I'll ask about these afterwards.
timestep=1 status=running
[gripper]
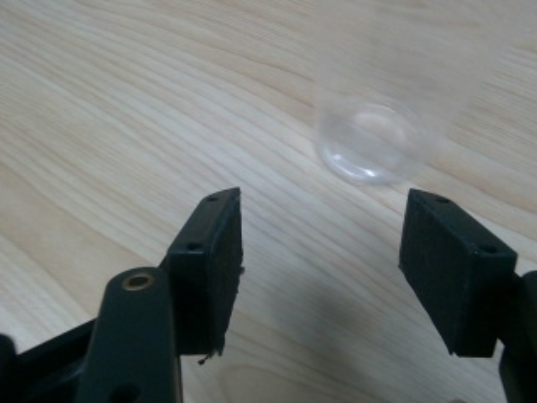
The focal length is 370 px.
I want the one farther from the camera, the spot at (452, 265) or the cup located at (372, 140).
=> Looks like the cup located at (372, 140).
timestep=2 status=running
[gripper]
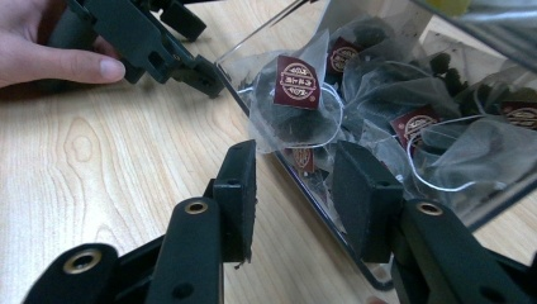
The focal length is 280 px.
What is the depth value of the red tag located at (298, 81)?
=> Approximately 13.6 centimetres.
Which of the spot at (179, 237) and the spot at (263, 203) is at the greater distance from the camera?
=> The spot at (263, 203) is the more distant one.
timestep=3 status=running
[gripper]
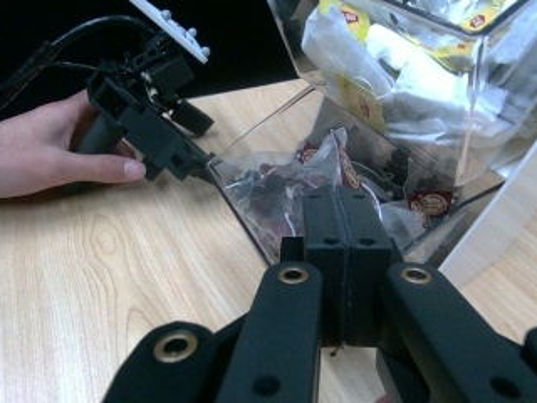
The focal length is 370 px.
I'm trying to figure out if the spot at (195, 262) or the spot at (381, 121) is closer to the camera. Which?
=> The spot at (381, 121) is nearer the lens.
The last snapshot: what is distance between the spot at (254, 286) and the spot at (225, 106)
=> Looks like 25.6 centimetres.
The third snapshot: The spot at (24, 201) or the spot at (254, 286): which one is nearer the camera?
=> Closer: the spot at (254, 286)
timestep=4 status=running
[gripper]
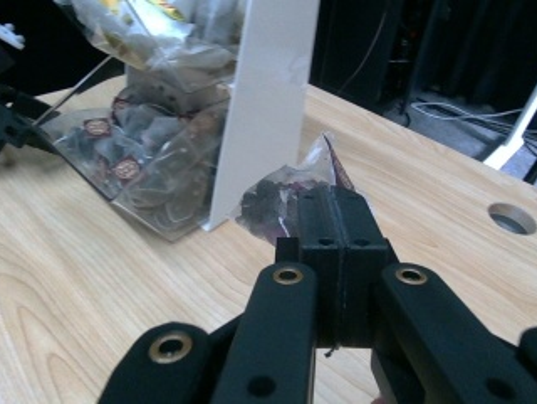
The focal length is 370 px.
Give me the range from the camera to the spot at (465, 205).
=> It's 38.2 centimetres away.
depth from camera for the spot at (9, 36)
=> Maybe 34.4 centimetres.
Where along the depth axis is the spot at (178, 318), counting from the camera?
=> That's 26.8 centimetres.
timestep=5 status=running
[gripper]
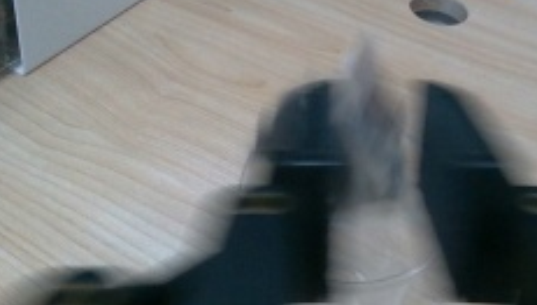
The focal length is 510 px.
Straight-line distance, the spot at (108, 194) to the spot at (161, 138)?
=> Roughly 4.6 centimetres.
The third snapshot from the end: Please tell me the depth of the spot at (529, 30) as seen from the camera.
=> Roughly 11.2 centimetres.
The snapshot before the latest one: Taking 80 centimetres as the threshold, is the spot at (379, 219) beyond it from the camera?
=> No.
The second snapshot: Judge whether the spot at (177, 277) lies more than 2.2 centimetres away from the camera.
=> Yes.
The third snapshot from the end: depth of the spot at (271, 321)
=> Depth: 6.0 centimetres.
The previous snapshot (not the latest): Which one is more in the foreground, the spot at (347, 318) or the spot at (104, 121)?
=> The spot at (347, 318) is closest.
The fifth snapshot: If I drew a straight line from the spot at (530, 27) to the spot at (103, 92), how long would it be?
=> It's about 33.2 centimetres.
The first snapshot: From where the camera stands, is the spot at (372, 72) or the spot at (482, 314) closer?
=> I'd say the spot at (482, 314).
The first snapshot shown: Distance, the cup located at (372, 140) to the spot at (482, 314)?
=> 10.0 centimetres or so.
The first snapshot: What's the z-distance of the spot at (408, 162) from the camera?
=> I'd say 15.1 centimetres.
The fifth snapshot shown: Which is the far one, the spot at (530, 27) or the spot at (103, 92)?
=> The spot at (530, 27), by depth.
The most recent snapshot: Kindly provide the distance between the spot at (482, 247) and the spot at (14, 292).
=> My estimate is 22.9 centimetres.
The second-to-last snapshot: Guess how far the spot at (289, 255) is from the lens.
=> Close to 9.5 centimetres.
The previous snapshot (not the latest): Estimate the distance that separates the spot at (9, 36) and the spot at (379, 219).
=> Around 38.5 centimetres, point to point.
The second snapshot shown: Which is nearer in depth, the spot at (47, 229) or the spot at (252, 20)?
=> It looks like the spot at (47, 229) is nearer.
